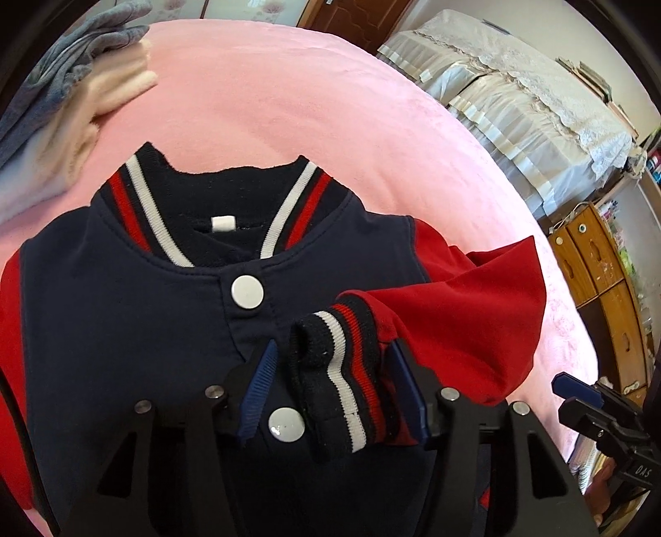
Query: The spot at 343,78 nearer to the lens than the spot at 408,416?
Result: no
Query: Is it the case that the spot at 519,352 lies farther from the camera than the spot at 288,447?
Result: yes
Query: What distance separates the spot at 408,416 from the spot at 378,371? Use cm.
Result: 3.3
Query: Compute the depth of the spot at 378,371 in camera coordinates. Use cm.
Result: 11.1
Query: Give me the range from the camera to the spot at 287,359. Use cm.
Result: 10.4
